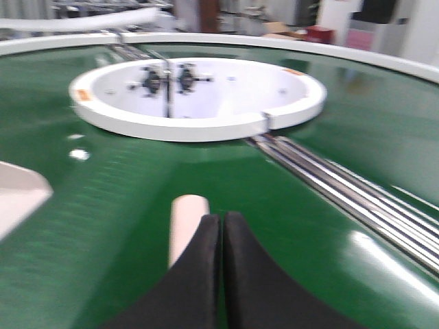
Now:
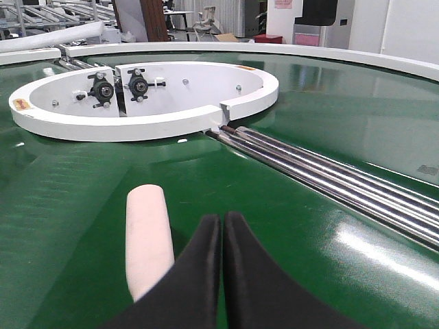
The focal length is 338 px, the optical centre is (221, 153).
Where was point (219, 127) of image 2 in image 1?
[260, 135]
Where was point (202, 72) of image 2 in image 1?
[249, 71]
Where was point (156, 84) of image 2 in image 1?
[203, 79]
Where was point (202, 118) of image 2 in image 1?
[244, 126]
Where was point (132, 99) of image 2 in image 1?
[179, 91]
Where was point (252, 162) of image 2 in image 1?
[287, 175]
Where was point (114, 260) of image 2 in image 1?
[156, 257]
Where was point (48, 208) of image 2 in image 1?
[103, 199]
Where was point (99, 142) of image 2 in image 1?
[148, 139]
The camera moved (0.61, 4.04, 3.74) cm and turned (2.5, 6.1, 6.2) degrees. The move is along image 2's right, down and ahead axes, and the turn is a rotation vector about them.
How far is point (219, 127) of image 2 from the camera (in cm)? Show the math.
Same point in image 1: (260, 135)
Lens distortion: small
With the camera's turn undone = (260, 135) rotated by (-2.5, -6.1, -6.2) degrees = (223, 148)
Parallax in y = 148 − 127 = 21 px
Pixels from centre = 148 − 153 = -5 px
Depth = (focal length × move down − pixels from centre × move ahead) ÷ parallax = (338 × 4.04 − (-5) × 3.74) ÷ 21 = (1365.52 − (-18.7)) ÷ 21 = 1384.22 ÷ 21 = 65.9 cm
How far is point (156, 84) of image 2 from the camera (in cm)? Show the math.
Same point in image 1: (203, 79)
Lens distortion: small
With the camera's turn undone = (203, 79) rotated by (-2.5, -6.1, -6.2) degrees = (160, 98)
Parallax in y = 98 − 84 = 14 px
Pixels from centre = 98 − 153 = -55 px
Depth = (focal length × move down − pixels from centre × move ahead) ÷ parallax = (338 × 4.04 − (-55) × 3.74) ÷ 14 = (1365.52 − (-205.7)) ÷ 14 = 1571.22 ÷ 14 = 112.2 cm
